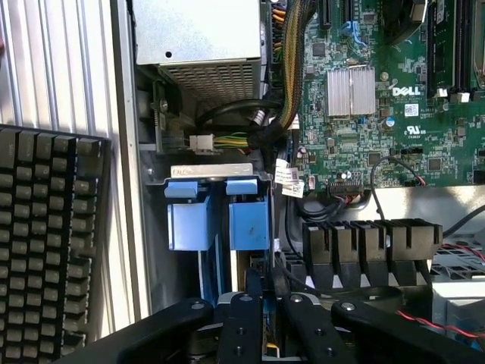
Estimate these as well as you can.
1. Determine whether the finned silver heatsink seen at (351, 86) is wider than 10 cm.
No.
